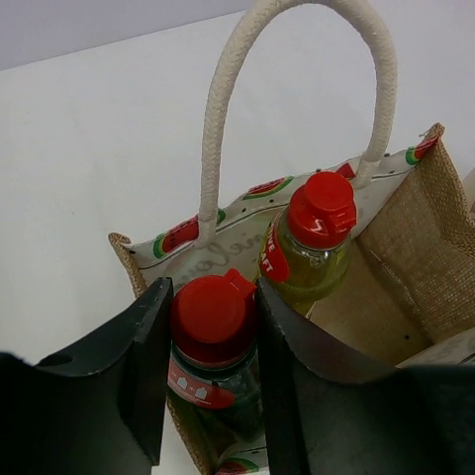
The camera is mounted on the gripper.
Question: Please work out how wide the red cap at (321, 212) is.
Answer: 3.3 cm wide.

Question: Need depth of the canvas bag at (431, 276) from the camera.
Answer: About 26.8 cm.

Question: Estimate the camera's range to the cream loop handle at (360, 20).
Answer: Estimated at 16.8 cm.

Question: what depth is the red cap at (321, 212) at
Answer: Maybe 16.0 cm.

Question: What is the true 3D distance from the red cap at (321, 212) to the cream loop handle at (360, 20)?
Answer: About 8.8 cm apart.

